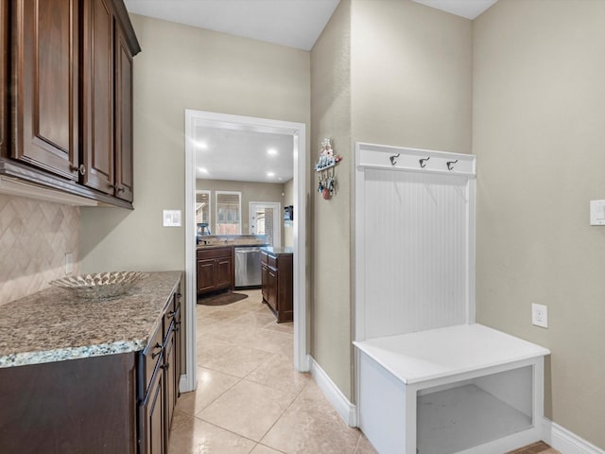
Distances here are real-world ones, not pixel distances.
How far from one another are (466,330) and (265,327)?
7.51 feet

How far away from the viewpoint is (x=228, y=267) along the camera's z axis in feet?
18.2

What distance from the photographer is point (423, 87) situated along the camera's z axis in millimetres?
1964

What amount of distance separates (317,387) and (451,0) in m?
2.95

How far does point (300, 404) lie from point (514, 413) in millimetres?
1327

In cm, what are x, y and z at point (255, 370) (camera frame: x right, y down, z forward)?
(-41, 125, 247)

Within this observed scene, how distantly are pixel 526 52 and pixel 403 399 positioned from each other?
7.02 ft

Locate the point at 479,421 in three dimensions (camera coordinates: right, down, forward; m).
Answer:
(1.01, 1.11, 1.62)

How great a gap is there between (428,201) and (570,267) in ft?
2.70

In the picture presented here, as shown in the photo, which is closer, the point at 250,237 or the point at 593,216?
the point at 593,216

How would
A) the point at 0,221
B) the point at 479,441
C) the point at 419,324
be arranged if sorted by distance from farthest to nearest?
the point at 419,324 → the point at 479,441 → the point at 0,221

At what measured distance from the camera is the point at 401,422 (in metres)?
1.37

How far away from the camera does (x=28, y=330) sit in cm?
94

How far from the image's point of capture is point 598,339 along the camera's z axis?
1.43 metres

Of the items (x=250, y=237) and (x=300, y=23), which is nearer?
(x=300, y=23)

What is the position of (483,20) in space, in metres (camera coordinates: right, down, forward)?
(1.29, -1.48, 2.04)

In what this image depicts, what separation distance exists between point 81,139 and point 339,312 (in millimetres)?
1687

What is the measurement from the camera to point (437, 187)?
2.01 meters

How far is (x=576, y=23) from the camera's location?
151 centimetres

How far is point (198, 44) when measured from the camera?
2.20m

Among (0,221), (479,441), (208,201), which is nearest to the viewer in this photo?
(0,221)

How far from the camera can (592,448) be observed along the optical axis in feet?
4.70

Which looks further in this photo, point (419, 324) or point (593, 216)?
point (419, 324)
